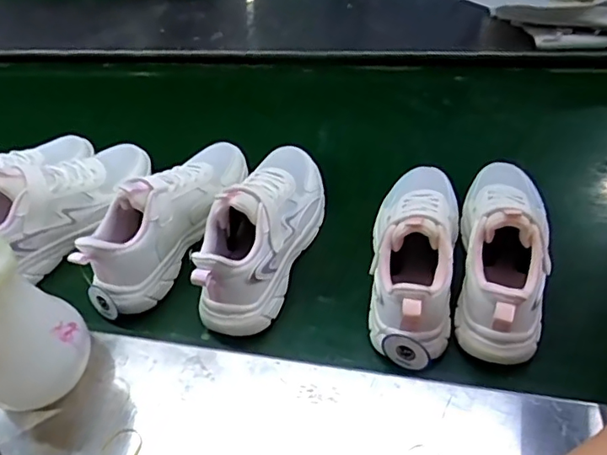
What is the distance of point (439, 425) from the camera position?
1.558ft

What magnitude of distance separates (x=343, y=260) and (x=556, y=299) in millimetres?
241

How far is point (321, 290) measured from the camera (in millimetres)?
640

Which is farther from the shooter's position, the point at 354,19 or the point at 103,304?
the point at 354,19

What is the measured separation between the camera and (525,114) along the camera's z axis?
0.813 metres

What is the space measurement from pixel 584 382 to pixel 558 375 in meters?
0.025

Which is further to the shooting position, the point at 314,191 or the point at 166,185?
the point at 314,191

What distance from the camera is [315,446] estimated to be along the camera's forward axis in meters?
0.486

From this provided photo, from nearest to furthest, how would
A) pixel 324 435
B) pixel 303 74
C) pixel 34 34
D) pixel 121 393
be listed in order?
pixel 324 435 < pixel 121 393 < pixel 303 74 < pixel 34 34

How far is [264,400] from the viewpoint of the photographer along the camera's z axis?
52.1cm

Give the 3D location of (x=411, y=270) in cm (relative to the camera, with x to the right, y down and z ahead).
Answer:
(11.1, 4.4, 56.3)

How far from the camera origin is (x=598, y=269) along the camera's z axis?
612mm

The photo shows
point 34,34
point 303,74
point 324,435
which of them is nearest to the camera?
point 324,435

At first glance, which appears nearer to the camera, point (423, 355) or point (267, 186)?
point (423, 355)

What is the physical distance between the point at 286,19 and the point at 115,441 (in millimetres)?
818

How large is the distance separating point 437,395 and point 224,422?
7.74 inches

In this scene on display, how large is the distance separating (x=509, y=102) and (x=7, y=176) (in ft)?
2.278

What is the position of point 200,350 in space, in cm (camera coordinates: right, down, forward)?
(-10.5, 12.6, 56.0)

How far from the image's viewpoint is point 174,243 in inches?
25.33

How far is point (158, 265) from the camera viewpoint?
63.0 centimetres

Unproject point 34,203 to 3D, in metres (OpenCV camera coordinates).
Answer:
(-0.319, -0.028, 0.652)

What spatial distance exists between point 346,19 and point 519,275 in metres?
0.620

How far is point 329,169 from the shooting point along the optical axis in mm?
782
